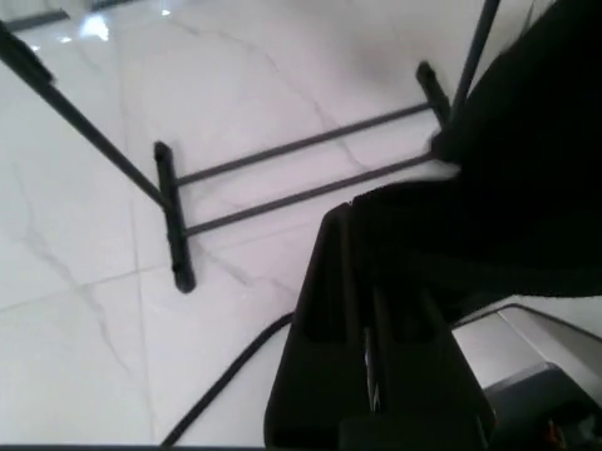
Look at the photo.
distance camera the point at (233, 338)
The depth is 874 millimetres.
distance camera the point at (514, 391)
The depth is 546 millimetres.
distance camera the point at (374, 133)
The depth is 1023 millimetres.
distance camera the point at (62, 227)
The depth is 1031 millimetres.
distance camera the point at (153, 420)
The depth is 834 millimetres.
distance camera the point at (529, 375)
The depth is 550 millimetres.
